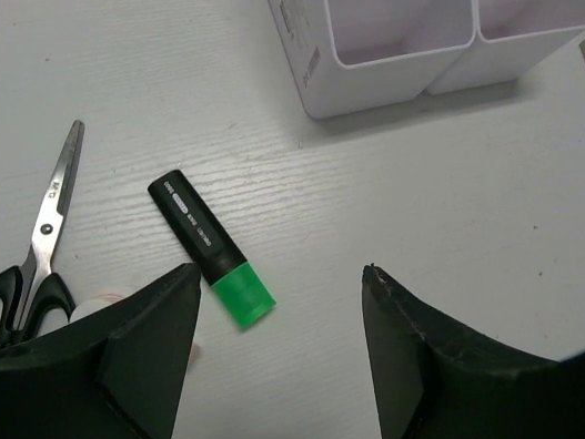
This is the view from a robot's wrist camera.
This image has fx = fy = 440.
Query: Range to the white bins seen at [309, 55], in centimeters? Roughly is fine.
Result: Around 27 centimeters.
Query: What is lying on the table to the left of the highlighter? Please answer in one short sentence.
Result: A pair of scissors with dark handles lies on the table to its left.
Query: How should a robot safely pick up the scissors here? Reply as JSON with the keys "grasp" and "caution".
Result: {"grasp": "hold them by the dark handles or near the pivot", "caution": "keep the blades closed and pointed away from people"}
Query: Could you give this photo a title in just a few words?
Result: Gripper Above a Desk of Stationery
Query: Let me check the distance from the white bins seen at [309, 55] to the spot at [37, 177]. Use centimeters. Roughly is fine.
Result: Around 18 centimeters.
